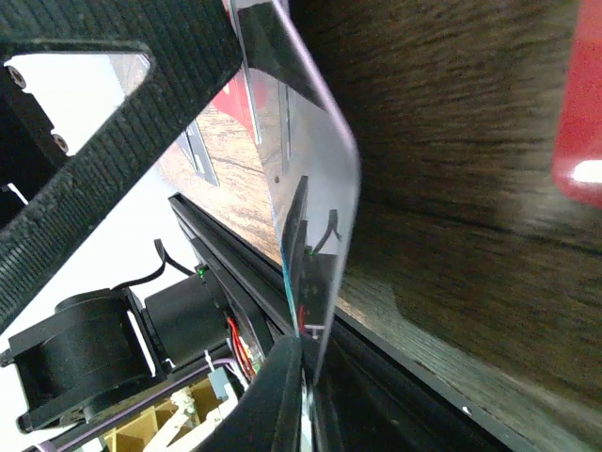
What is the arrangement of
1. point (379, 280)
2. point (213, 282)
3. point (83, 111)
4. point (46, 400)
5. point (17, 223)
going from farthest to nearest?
point (83, 111) → point (213, 282) → point (46, 400) → point (379, 280) → point (17, 223)

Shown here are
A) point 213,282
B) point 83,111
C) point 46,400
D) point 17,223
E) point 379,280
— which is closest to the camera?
point 17,223

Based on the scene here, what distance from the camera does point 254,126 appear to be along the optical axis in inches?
4.27

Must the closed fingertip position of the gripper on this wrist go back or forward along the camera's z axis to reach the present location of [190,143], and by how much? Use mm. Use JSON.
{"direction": "forward", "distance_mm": 117}

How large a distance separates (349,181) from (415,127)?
0.018 m

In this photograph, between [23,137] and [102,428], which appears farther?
[102,428]

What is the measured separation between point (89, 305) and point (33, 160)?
196 mm

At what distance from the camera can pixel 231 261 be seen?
284 millimetres

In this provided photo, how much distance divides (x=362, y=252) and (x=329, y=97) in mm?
37

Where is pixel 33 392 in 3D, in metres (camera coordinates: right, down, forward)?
(-0.174, 0.109, 0.238)

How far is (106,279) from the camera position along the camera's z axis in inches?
22.47

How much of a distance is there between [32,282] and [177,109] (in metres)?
0.037

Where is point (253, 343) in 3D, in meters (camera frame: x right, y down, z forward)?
(-0.032, 0.081, 0.255)

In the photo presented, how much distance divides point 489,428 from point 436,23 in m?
0.105

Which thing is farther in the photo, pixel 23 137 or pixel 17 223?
pixel 23 137

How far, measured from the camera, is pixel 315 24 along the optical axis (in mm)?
64

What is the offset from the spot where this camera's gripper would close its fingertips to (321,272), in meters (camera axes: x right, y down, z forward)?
(0.003, -0.024, -0.012)

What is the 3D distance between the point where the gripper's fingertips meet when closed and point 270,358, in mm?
19

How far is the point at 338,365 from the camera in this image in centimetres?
7.4

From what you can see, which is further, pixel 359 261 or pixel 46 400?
pixel 46 400

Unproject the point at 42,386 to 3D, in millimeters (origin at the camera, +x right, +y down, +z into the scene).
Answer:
(-170, 107, 241)

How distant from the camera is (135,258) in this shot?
58.4cm

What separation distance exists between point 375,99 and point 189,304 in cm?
26.8

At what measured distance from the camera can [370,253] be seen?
3.28 inches

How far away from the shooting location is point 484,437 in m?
0.103

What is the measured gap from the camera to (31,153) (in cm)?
10.3

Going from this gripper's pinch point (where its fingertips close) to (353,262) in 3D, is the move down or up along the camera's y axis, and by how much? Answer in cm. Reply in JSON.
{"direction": "up", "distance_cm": 2.5}
